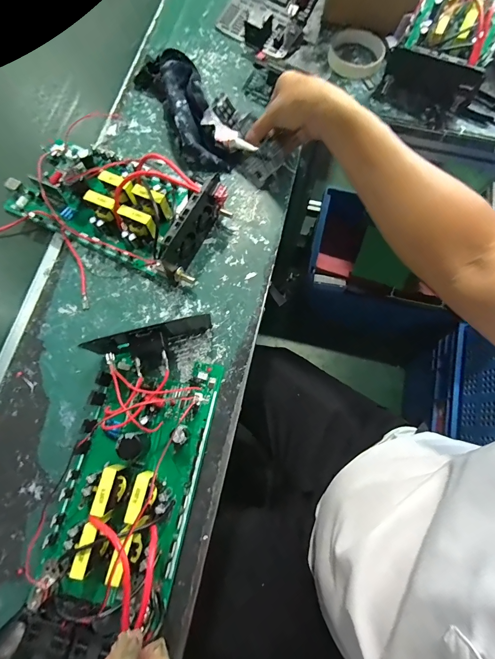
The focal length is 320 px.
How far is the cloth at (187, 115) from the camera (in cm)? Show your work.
Endpoints: (159, 54), (229, 172)
Actual span ≈ 19.2 cm
Span in pixels = √((229 - 159)² + (172 - 54)²) = 137 px
Distance from the camera = focal length · actual span / span in pixels = 320 · 19.2 / 137 = 44.8 cm
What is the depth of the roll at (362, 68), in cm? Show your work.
Endpoints: (327, 53), (385, 53)
Actual span ≈ 9.2 cm
Span in pixels = 385 - 327 = 58 px
Distance from the camera = focal length · actual span / span in pixels = 320 · 9.2 / 58 = 50.8 cm
